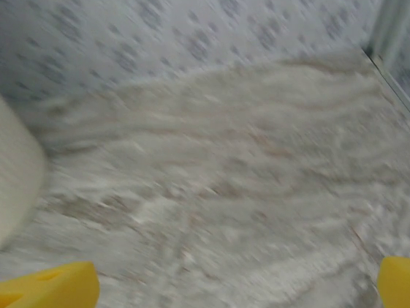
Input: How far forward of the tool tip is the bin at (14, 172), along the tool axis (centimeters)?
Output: approximately 20 centimeters
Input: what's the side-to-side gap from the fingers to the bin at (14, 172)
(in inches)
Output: 9 inches left
